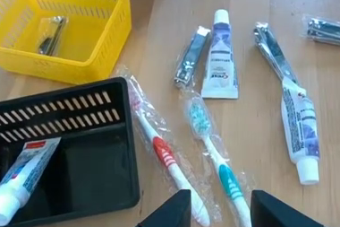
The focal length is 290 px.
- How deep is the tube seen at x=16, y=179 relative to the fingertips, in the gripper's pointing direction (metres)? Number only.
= 0.106
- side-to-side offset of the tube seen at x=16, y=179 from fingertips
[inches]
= 5.8 left
